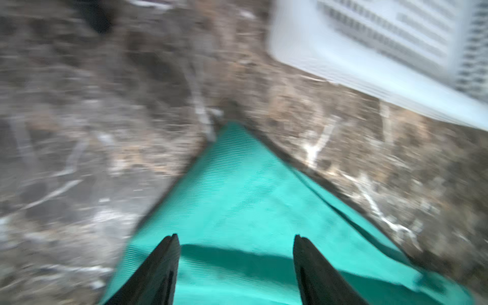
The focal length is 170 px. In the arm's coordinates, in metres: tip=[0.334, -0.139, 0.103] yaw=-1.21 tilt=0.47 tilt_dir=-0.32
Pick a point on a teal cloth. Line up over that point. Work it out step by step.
Teal cloth: at (238, 208)
Where the gripper would land: (217, 195)
Error right in the image ≈ 0.021 m
Error up in the image ≈ -0.014 m
Image right, in the arm's axes = (cos(yaw), sin(yaw)) = (cos(-1.21), sin(-1.21)) = (0.353, -0.936)
Image up, in the arm's axes = (-sin(yaw), cos(yaw)) = (0.936, 0.353)
Move = error right × image right + error up × image up = 0.021 × (0.353, -0.936) + (-0.014) × (0.936, 0.353) = (-0.006, -0.025) m
New position = tip + move = (0.334, -0.139) + (-0.006, -0.025) = (0.328, -0.164) m
Distance to move = √((-0.006)² + (-0.025)²) = 0.026 m
Lined up to begin with (within 0.02 m)? 0.026 ≥ 0.02, so no
